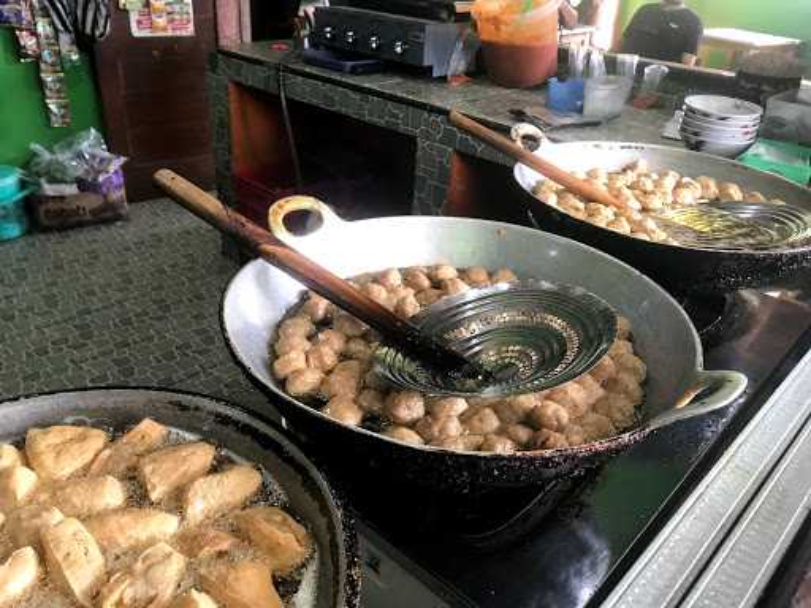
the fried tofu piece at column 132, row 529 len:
7.6 cm.
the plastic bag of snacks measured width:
26.9 cm.
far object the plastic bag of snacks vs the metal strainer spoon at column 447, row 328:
The plastic bag of snacks.
